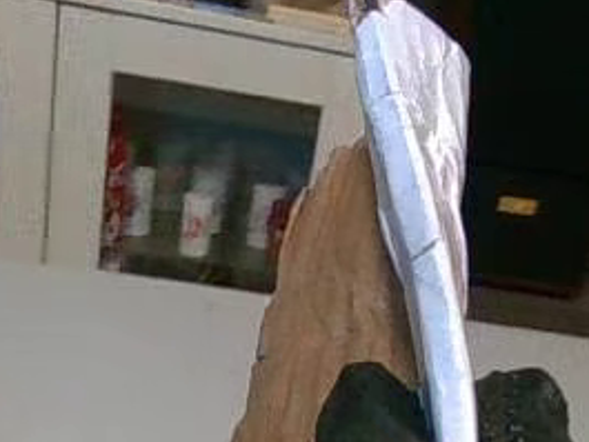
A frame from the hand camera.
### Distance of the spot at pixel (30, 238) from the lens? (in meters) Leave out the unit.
1.075

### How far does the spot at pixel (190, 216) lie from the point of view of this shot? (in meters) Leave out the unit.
1.118

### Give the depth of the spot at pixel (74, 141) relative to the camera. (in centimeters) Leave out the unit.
104.4

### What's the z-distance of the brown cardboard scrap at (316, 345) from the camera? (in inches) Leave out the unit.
4.9

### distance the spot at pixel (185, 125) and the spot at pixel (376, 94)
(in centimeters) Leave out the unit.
96.7

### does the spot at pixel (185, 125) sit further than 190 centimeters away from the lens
no

